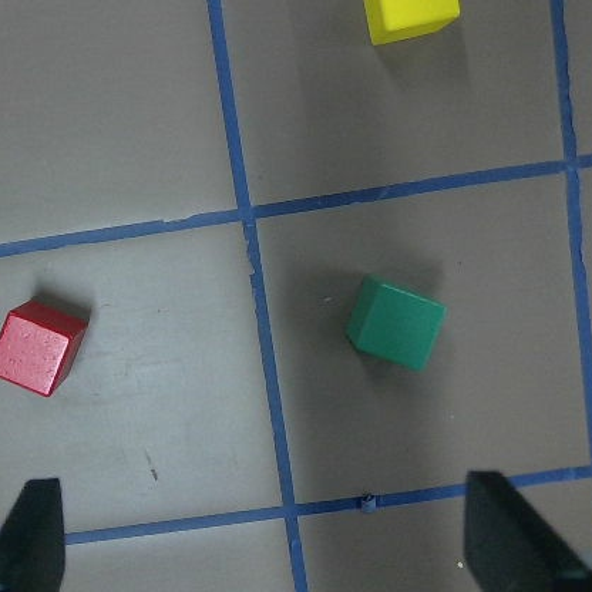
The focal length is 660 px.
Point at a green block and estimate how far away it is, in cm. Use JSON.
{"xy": [394, 322], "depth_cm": 45.4}
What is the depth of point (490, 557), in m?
0.132
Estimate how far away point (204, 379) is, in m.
0.517
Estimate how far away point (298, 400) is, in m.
0.516
